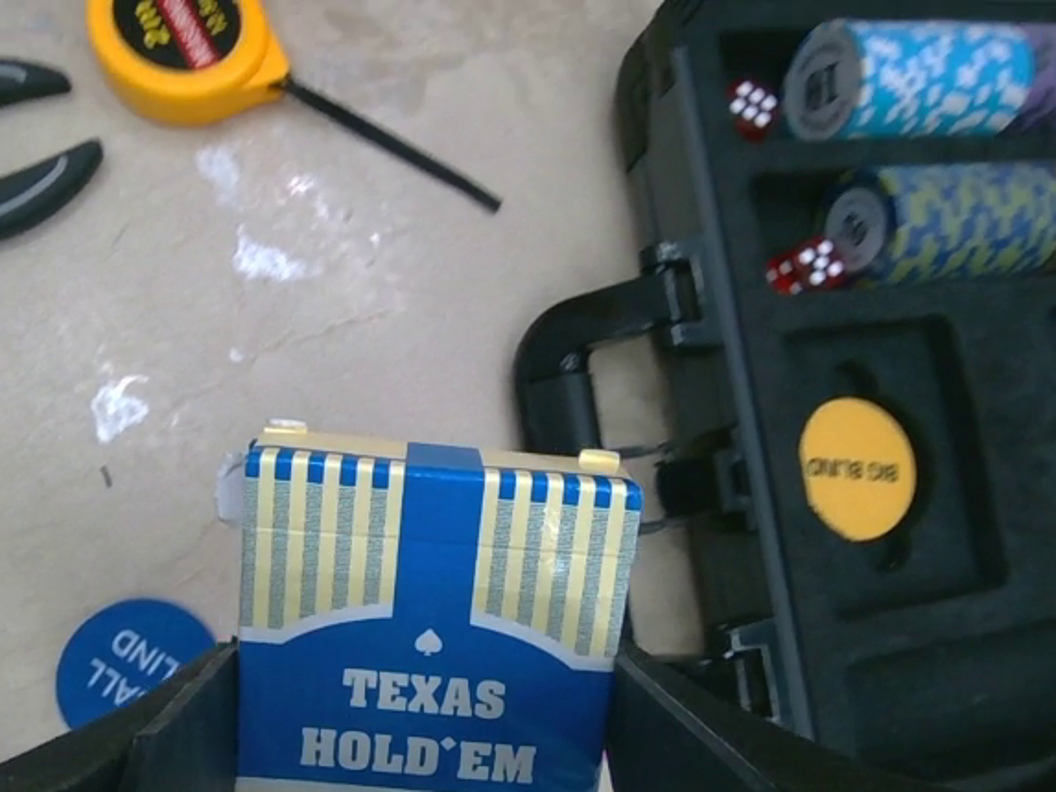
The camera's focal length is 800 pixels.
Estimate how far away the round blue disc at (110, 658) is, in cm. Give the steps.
True span ≈ 4.5 cm
Edge pixels: (56, 691), (189, 612)
Span in pixels = √((189 − 56)² + (691 − 612)²) = 155 px
Distance = focal length × true span / span in pixels = 800 × 4.5 / 155 = 23.2 cm
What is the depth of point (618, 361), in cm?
29.0
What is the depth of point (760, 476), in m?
0.242
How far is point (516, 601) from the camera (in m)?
0.132
